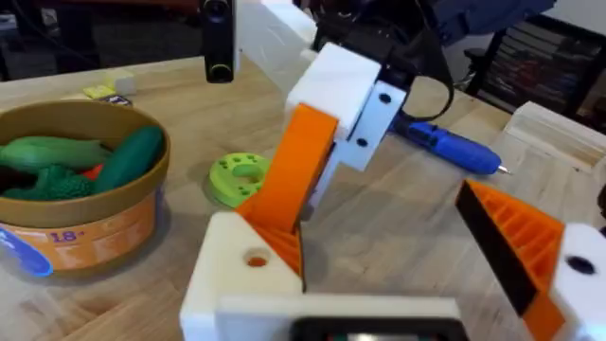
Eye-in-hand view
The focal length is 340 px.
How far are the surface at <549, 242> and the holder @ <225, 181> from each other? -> Close to 33.2 cm.
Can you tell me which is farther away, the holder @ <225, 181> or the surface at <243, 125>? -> The surface at <243, 125>, I'd say.
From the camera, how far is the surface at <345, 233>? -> 41.0 cm or so.
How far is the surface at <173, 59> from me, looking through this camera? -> I'd say 262.8 cm.
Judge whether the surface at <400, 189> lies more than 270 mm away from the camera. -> yes
